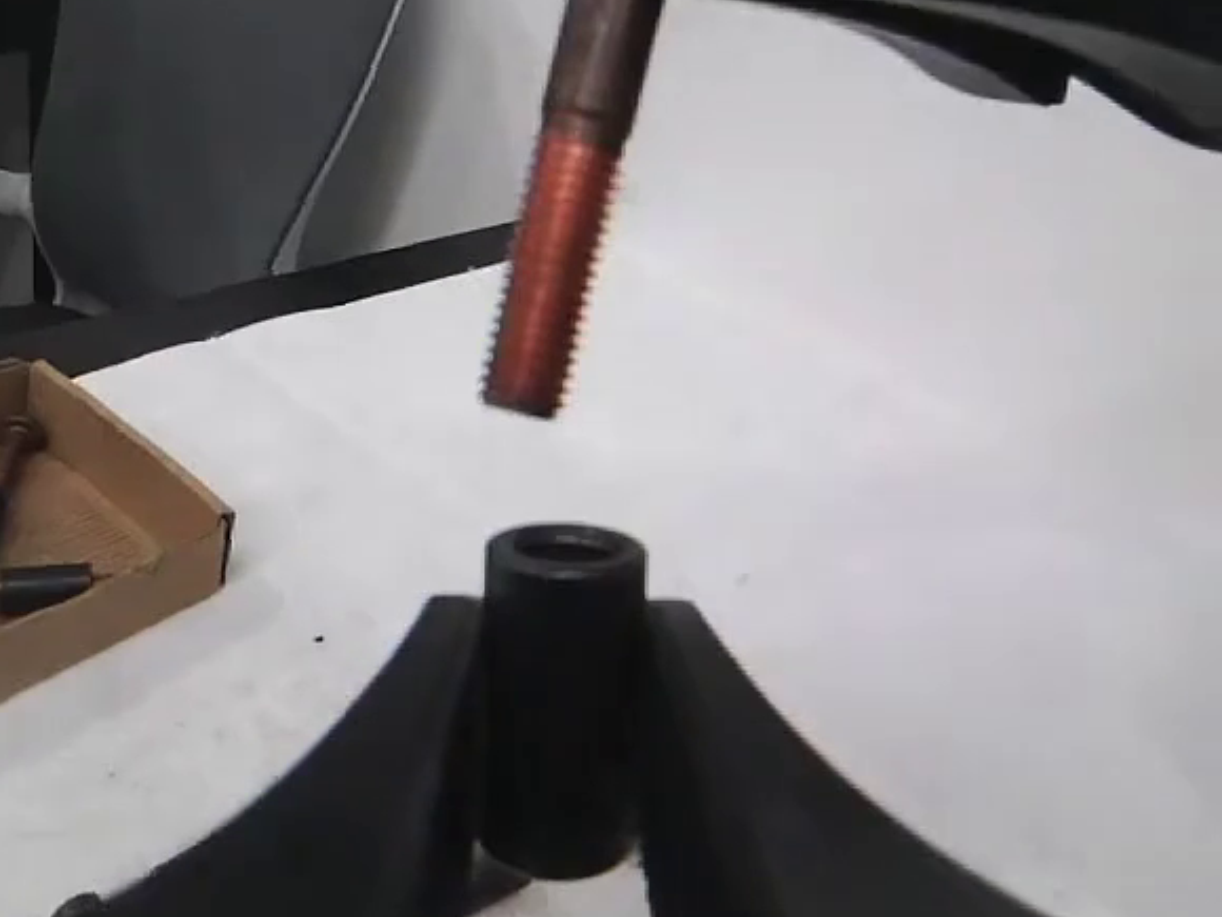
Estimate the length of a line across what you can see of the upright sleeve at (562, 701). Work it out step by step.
True size ~ 3.7 cm
Endpoints: (559, 880), (566, 524)
Size in the image = sqrt((566 - 559)**2 + (880 - 524)**2) = 356 px
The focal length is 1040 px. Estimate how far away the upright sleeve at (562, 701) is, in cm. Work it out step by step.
Distance from the camera = focal length * true size / size in the image = 1040 * 3.7 / 356 = 10.8 cm
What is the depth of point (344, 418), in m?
0.593
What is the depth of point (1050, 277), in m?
0.686
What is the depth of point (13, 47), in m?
1.288
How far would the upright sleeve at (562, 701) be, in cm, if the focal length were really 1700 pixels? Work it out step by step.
Distance from the camera = focal length * true size / size in the image = 1700 * 3.7 / 356 = 17.7 cm
